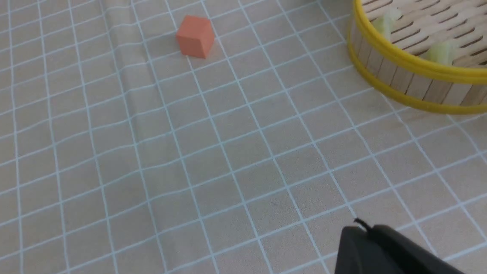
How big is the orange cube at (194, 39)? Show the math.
True span ≈ 4.9 cm
Edge pixels: (191, 55), (199, 17)
Apparent span = √((199 − 191)² + (55 − 17)²) = 39 px
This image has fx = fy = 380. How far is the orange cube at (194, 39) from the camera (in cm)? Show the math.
Distance = focal length × true span ÷ apparent span = 380 × 4.9 ÷ 39 = 47.7 cm
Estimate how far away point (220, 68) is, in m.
0.50
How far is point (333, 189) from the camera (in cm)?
39.8
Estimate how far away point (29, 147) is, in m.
0.49
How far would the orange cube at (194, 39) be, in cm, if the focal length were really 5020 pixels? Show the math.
Distance = focal length × true span ÷ apparent span = 5020 × 4.9 ÷ 39 = 630.7 cm
